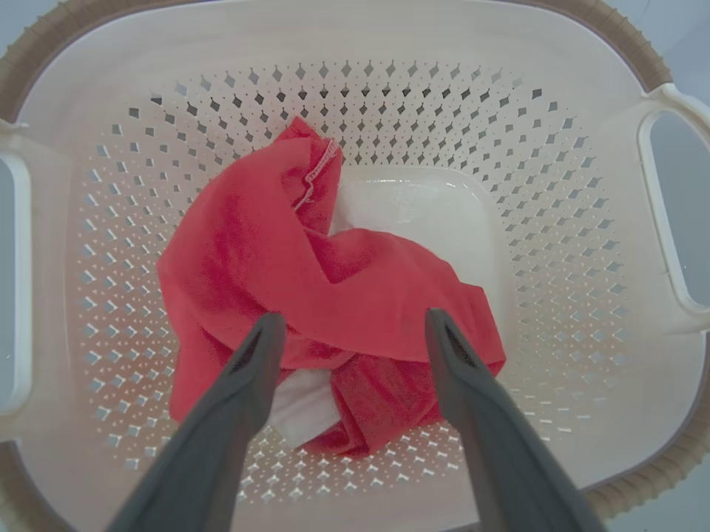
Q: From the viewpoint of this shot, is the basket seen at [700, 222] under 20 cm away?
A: No.
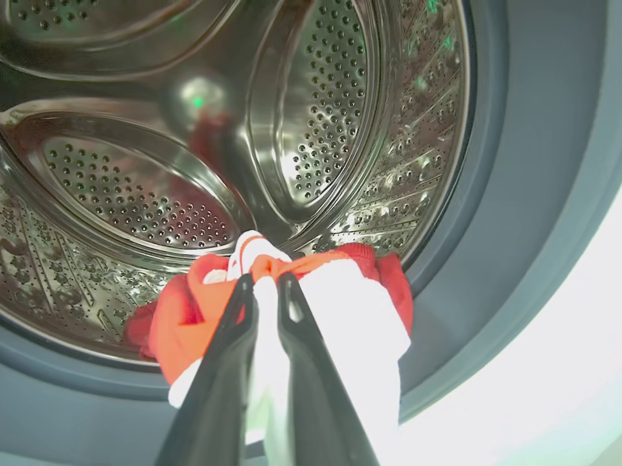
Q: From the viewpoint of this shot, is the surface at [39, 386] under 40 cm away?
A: Yes.
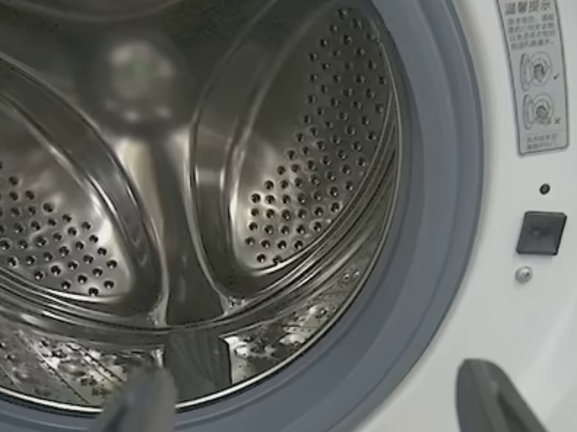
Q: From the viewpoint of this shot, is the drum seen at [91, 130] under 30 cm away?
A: No.
